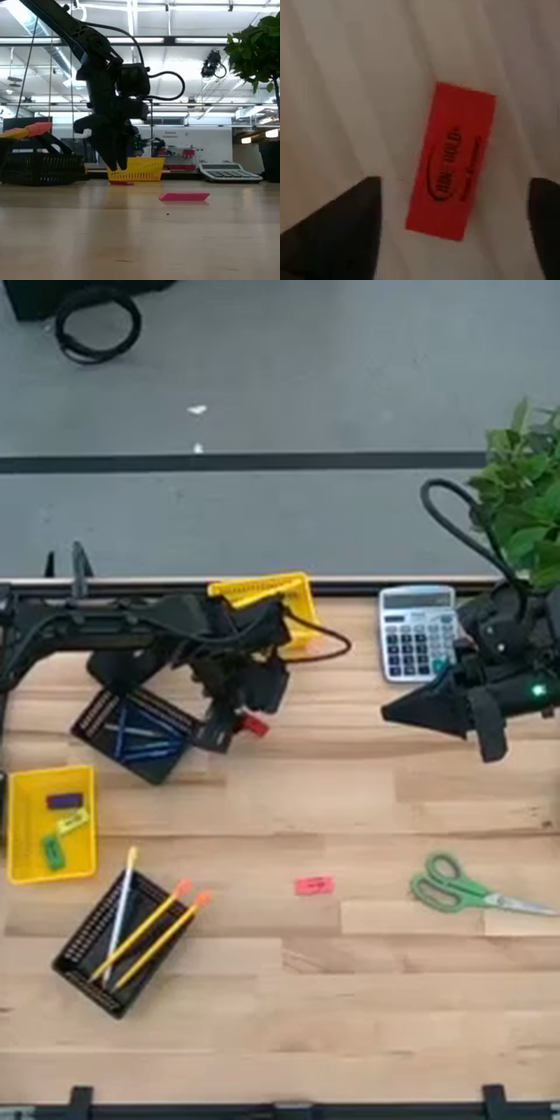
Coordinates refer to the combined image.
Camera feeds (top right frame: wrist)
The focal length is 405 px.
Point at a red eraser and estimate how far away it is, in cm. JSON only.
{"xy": [451, 161], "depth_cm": 13.0}
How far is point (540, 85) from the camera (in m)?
0.135
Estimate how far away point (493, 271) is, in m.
0.141
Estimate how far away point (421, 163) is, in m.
0.131
